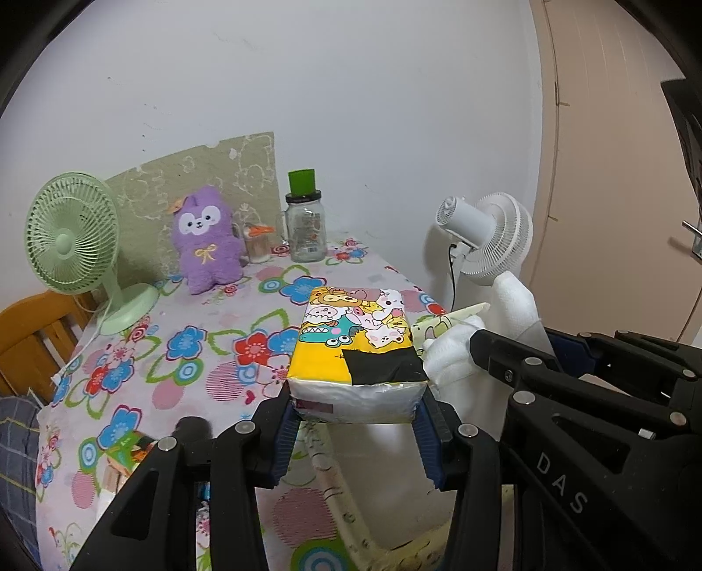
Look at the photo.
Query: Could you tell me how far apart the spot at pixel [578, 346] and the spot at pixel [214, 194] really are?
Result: The vector from the spot at pixel [578, 346] to the spot at pixel [214, 194] has a length of 62.3 cm.
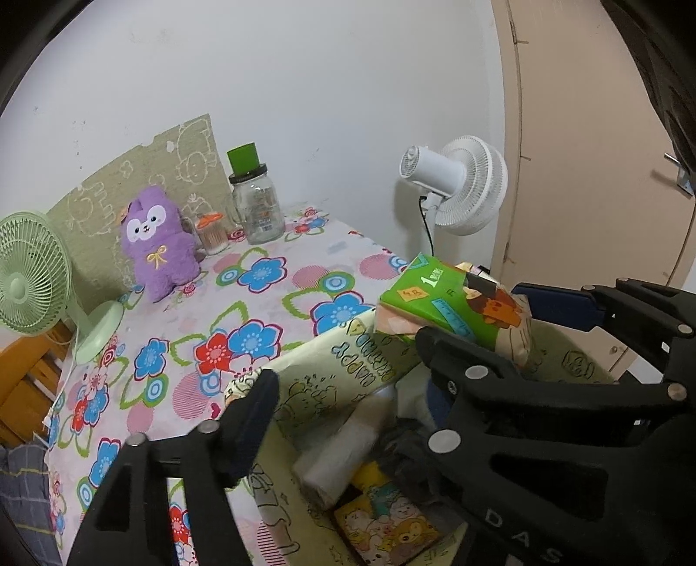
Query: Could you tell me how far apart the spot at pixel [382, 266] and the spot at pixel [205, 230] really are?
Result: The vector from the spot at pixel [382, 266] to the spot at pixel [205, 230] has a length of 34.8 cm.
